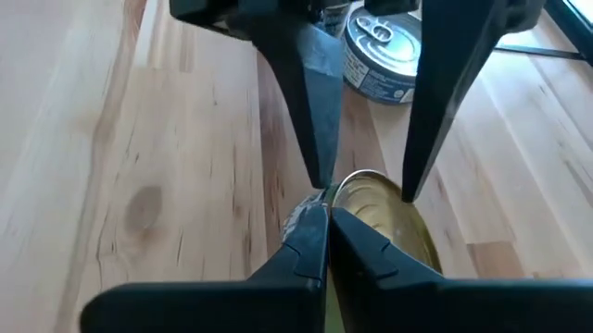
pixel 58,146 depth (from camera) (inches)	7
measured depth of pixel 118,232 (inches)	6
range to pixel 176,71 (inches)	8
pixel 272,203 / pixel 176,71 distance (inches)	5
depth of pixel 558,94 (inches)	13
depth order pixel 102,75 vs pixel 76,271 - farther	pixel 102,75
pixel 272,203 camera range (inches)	7
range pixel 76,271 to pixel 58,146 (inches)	3
